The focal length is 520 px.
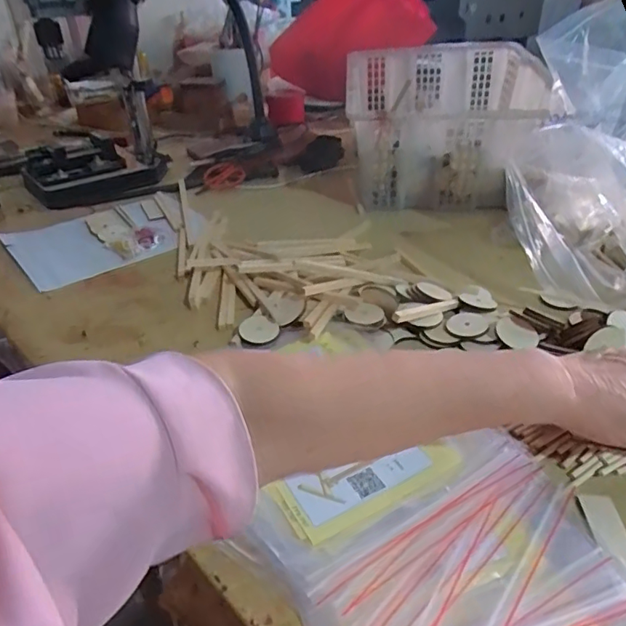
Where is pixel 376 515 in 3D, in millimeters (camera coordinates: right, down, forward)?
(46, 148, 382)

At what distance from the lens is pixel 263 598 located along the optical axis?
33.9cm

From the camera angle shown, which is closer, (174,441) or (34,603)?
(34,603)

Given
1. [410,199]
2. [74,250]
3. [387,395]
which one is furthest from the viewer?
[410,199]

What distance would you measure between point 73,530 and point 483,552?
0.269m

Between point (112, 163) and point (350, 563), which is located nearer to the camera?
point (350, 563)

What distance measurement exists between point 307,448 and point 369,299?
1.008 feet

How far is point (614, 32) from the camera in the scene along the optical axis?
67.5 cm

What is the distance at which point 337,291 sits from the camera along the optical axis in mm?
629

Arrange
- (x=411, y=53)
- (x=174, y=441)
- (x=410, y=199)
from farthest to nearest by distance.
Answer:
1. (x=411, y=53)
2. (x=410, y=199)
3. (x=174, y=441)

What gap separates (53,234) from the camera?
31.56 inches

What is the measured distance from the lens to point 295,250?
2.324 feet

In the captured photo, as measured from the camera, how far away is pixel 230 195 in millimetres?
939

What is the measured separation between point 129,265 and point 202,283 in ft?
0.450

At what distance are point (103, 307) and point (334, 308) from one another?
0.281 m

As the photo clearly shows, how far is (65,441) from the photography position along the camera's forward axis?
209mm

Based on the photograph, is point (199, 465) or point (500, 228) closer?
point (199, 465)

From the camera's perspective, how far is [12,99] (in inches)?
51.26

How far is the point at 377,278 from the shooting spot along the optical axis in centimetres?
64.4

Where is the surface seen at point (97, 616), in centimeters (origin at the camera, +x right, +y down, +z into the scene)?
(-10.5, 14.7, 25.4)

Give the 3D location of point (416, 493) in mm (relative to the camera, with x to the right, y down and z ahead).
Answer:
(78, 136, 395)

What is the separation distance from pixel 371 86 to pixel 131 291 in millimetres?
823

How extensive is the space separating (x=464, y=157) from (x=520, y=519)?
592mm
